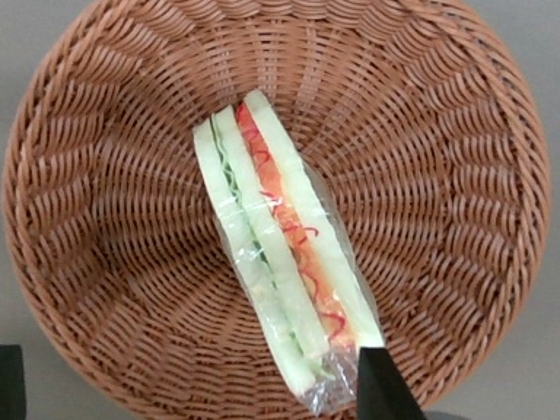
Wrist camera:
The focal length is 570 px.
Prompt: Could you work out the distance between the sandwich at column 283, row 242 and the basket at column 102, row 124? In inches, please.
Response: 5.4 inches

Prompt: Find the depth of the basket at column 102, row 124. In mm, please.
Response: 325 millimeters

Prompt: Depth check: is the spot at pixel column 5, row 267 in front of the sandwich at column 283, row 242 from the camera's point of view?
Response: no

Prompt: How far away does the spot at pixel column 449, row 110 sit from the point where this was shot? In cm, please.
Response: 32.3 centimeters

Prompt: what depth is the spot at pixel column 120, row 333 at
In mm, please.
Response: 350 millimeters

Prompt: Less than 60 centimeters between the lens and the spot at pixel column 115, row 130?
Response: yes

